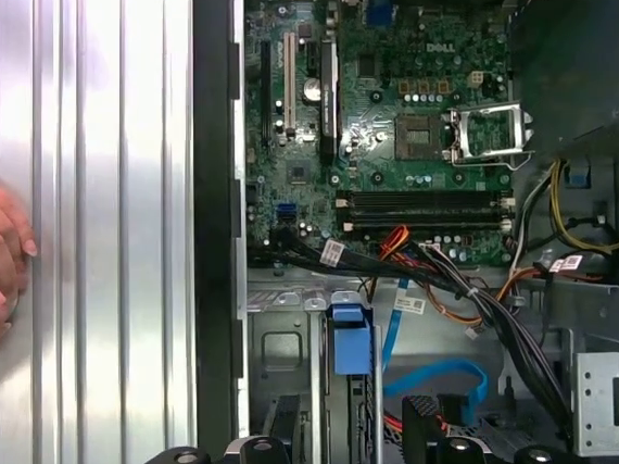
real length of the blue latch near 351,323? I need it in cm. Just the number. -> 4.0
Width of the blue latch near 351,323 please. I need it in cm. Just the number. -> 2.1
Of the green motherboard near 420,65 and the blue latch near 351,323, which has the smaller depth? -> blue latch
